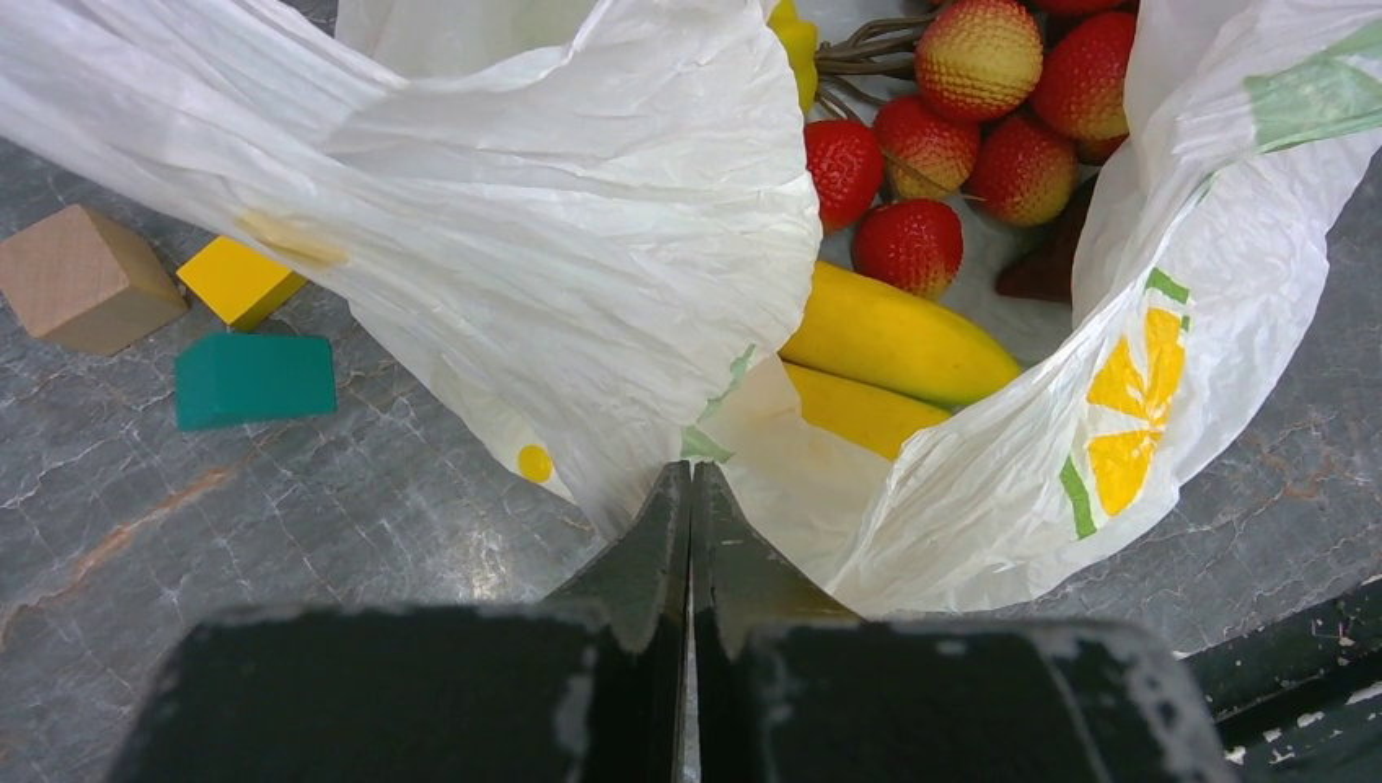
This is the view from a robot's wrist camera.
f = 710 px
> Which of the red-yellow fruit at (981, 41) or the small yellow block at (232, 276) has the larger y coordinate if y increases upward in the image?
The red-yellow fruit
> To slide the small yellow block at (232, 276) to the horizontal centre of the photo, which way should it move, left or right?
Right
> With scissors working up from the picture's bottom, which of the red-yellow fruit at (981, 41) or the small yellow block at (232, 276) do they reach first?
The small yellow block
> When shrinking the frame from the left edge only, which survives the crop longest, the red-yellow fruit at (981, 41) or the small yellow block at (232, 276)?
The red-yellow fruit
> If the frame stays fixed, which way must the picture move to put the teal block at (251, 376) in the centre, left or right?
Right
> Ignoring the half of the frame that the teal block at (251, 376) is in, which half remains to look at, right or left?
Right
